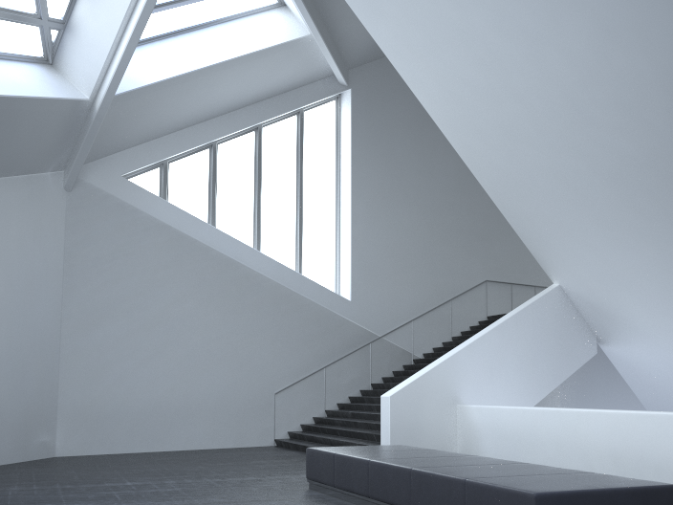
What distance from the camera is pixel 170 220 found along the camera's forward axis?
780 inches

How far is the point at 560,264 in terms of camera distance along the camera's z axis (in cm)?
1769

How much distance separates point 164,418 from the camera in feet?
62.6

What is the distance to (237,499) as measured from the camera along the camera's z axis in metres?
10.7

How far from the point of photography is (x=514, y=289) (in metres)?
26.4

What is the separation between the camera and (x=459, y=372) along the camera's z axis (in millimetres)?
15889

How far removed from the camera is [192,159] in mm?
21029

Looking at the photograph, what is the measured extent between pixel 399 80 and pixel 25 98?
12273mm

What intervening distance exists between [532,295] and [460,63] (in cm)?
1454

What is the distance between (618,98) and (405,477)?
5.84m

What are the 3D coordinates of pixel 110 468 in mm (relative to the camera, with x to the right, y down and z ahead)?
(-3983, 3808, 15038)

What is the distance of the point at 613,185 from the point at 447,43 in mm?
3439

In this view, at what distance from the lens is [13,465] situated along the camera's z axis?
15728 millimetres

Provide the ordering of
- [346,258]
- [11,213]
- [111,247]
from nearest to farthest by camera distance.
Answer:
[11,213]
[111,247]
[346,258]

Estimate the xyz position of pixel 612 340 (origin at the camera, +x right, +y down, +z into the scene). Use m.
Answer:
(6.36, 2.04, 19.18)

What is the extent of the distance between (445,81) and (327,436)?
8.33 metres

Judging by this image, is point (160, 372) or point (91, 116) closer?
point (91, 116)

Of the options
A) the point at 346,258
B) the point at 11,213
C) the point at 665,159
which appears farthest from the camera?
the point at 346,258

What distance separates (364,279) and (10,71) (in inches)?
424

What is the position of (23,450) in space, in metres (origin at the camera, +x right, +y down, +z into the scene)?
(-6.01, 3.82, 16.48)

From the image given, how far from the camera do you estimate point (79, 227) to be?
18540 millimetres

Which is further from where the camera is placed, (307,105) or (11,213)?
(307,105)
